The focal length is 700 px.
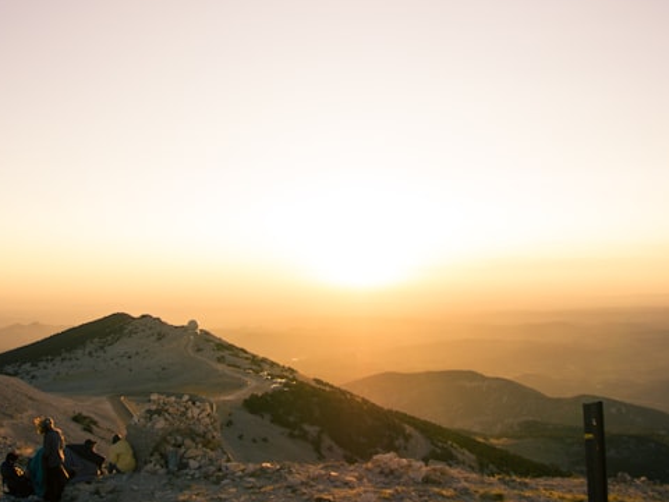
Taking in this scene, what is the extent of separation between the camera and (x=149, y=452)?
24.4 metres

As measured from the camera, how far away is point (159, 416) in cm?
2574

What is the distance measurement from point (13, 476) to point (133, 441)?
19.4 ft

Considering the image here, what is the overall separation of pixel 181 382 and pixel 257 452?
14.9 meters

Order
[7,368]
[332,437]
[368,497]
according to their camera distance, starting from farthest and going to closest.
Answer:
[7,368] → [332,437] → [368,497]

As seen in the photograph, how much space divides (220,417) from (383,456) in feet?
55.8

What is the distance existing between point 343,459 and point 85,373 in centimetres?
2547

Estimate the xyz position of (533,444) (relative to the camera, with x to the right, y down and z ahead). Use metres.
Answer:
(19.45, 19.13, 69.48)

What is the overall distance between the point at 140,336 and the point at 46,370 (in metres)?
9.22

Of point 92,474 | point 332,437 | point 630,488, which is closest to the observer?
point 92,474

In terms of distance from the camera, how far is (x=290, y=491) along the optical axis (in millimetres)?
20320

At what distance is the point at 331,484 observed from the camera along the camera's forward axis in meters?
21.1

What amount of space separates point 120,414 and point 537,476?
928 inches

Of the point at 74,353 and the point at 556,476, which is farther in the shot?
the point at 74,353

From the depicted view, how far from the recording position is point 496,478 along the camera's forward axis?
26.5 metres

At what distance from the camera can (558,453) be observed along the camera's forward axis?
6593cm

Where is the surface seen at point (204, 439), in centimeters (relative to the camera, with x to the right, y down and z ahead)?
(-475, 690, 2540)

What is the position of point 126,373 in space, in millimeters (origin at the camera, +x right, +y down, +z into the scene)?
(-16028, 9486, 53473)

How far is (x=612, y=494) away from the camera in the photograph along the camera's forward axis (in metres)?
22.2

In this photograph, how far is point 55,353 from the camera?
63884 millimetres

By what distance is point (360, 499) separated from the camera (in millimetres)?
18745

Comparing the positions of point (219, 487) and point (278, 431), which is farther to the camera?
point (278, 431)

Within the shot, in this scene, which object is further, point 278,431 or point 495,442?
point 495,442
